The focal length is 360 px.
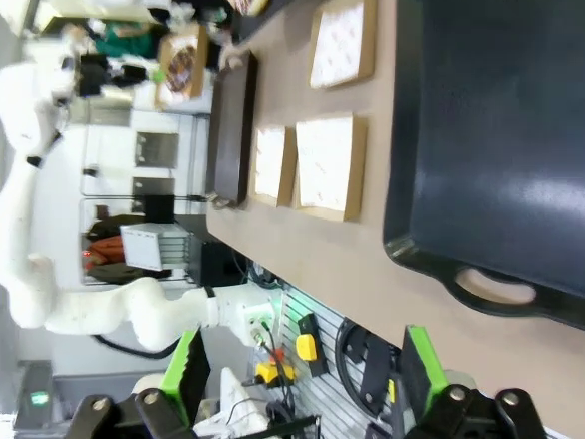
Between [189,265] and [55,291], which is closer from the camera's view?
[55,291]

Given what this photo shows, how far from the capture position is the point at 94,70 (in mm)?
561

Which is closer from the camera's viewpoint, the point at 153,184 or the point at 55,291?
the point at 55,291

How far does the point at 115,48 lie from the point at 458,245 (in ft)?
8.999

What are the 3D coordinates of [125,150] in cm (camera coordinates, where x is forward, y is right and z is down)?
(374.7, -186.9, -78.3)

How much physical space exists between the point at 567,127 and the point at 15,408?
485.9 cm

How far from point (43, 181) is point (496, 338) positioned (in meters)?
4.320

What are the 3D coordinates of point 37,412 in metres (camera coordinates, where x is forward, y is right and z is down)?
(2.847, -2.788, 2.055)

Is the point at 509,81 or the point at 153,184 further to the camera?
the point at 153,184

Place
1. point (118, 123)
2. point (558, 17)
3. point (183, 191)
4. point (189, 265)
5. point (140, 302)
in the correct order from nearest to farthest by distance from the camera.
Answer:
point (558, 17)
point (140, 302)
point (189, 265)
point (118, 123)
point (183, 191)

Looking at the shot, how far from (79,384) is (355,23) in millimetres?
4689

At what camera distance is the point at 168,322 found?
863 millimetres

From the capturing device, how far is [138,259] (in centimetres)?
197.6

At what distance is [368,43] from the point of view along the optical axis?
45.2 centimetres

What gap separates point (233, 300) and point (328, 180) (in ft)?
1.846

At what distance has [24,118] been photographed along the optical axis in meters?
0.532

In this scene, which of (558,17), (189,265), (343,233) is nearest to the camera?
(558,17)

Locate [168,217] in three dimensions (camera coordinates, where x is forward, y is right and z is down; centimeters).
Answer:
(236.2, -83.6, -1.4)

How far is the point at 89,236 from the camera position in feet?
11.400

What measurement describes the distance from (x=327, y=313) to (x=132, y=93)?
12.581 feet

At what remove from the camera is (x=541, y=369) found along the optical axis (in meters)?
0.254

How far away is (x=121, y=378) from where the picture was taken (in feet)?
12.744

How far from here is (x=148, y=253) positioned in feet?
6.378
